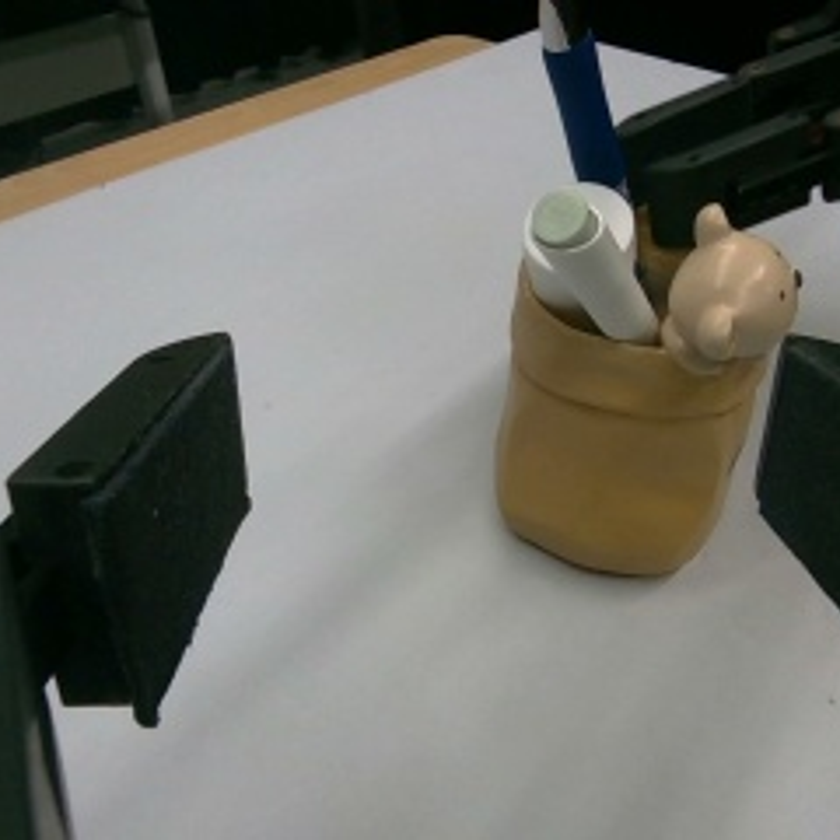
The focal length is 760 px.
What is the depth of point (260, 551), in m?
0.230
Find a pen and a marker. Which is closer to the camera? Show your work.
Pen: pixel (568, 43), depth ~ 16.1 cm
Marker: pixel (575, 236), depth ~ 13.0 cm
Compare the depths: 13.0 < 16.1
Closer to the camera: marker
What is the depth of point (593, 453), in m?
0.195
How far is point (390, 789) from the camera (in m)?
0.178
